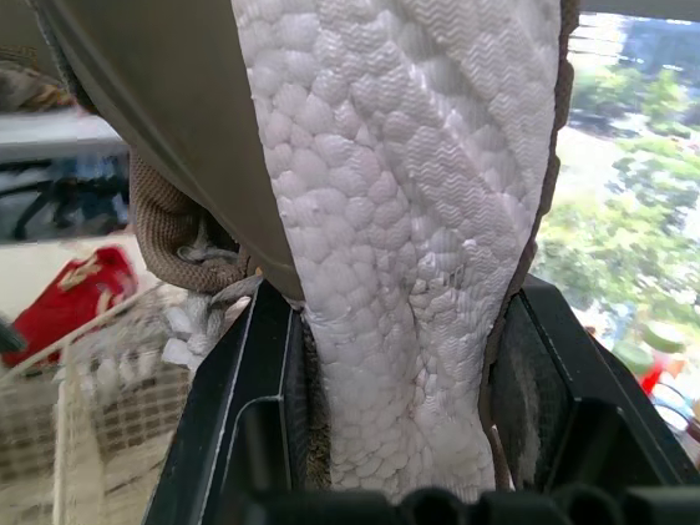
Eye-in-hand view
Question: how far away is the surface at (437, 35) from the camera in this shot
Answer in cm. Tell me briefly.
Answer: About 5.6 cm.

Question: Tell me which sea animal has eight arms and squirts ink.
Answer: An octopus

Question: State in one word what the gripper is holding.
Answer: Shoe

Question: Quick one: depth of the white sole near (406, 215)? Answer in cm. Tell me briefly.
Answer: It's about 6.4 cm away.

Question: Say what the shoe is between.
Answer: The black gripper fingers

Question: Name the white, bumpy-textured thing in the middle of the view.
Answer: The sole of a shoe

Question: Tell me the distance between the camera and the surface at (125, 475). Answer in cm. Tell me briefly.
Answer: The depth is 36.3 cm.

